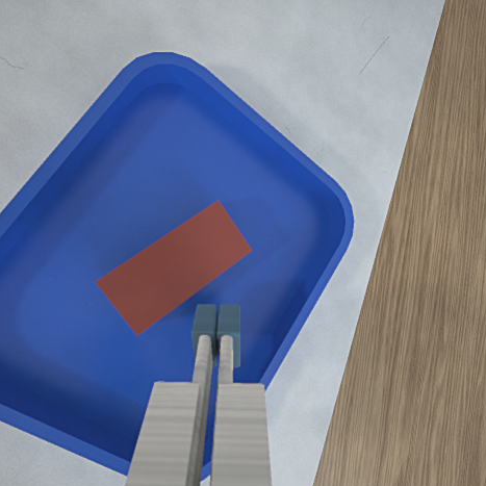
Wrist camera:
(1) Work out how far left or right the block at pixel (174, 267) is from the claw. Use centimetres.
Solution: left: 2.1 cm
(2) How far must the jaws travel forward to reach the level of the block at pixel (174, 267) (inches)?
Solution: 0.3 in
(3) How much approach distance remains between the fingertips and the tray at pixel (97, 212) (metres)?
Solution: 0.026 m
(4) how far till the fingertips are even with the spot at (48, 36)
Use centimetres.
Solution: 6.8 cm
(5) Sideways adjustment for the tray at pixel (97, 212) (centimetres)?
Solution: left: 6.0 cm
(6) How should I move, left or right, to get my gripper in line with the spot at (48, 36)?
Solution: left
